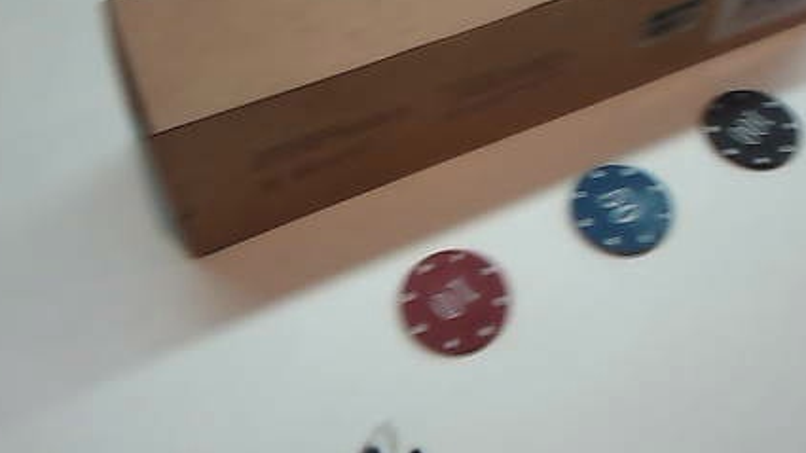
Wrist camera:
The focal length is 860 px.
Roughly how far is the black chip near [751, 127] from the rectangular box near [476, 6] in the actual scene, in centimeters? -> 13.2
What would you say the width of the black chip is, in centimeters? -> 4.0
Camera-wise, the rectangular box or the black chip, which is closer? -> rectangular box
